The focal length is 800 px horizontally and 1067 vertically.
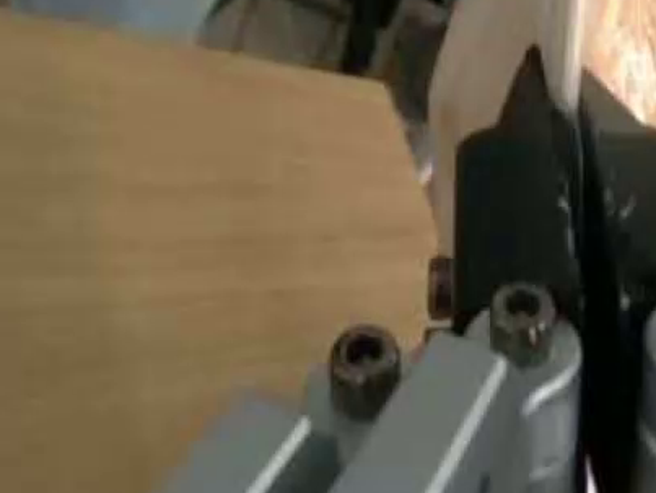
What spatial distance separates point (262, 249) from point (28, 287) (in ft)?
0.517

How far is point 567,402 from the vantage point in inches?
3.65

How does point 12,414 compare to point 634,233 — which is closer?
point 634,233

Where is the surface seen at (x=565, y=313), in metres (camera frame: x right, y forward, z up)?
(0.030, 0.098, -0.007)

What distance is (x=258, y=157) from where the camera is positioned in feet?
2.050

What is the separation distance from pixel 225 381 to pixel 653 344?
17.20 inches

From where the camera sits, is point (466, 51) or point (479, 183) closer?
point (479, 183)

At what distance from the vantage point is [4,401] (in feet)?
1.446

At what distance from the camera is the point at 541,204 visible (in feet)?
0.358

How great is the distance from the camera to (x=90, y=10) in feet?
3.123

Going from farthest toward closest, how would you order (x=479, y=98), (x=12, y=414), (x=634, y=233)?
(x=12, y=414) → (x=479, y=98) → (x=634, y=233)

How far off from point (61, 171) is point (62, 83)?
5.8 cm

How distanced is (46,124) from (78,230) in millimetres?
61

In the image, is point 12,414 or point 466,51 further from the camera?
point 12,414

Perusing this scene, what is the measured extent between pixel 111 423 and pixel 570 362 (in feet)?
1.319

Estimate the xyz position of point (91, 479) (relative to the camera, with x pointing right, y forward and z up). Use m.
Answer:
(-0.115, 0.446, -0.087)

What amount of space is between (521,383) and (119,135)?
0.501 meters

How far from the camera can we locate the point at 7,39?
54.8 cm

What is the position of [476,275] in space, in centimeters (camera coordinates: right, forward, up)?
(1.9, 10.3, -0.3)

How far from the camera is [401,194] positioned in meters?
0.697

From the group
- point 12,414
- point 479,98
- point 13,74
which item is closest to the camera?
point 479,98

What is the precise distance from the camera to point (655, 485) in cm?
9.5

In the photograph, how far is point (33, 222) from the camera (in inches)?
19.49
